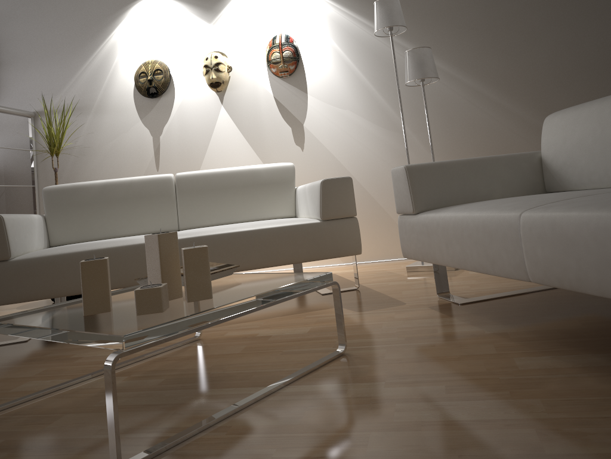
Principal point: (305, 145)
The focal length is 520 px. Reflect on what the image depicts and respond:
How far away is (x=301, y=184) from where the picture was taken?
3.86m

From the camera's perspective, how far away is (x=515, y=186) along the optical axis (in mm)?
2198

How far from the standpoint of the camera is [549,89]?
3.53m

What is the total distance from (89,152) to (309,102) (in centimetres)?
188

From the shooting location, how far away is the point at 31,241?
2.55 metres

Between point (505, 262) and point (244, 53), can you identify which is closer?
point (505, 262)

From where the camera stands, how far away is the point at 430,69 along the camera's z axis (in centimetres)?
307

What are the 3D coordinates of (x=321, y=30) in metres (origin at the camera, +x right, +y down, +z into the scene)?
(0.12, -0.86, 3.92)

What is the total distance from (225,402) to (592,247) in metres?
0.94

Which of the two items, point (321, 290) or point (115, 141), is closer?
point (321, 290)

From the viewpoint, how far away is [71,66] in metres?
4.38

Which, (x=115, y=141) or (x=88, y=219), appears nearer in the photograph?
(x=88, y=219)

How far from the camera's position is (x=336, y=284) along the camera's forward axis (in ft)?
5.33

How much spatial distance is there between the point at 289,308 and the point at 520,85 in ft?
7.40

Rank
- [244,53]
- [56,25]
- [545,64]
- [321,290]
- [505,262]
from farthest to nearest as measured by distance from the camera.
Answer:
[56,25]
[244,53]
[545,64]
[321,290]
[505,262]

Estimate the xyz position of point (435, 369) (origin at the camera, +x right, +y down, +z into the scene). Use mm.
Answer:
(342, 586, 1373)

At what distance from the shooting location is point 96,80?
4.32 meters

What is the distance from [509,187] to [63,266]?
1951 millimetres

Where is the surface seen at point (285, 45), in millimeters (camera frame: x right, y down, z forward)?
(-150, -749, 3916)

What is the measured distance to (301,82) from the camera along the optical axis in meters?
3.93

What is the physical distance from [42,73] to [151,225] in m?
2.28

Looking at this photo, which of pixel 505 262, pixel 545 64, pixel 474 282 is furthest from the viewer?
pixel 545 64

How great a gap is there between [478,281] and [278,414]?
1613 millimetres
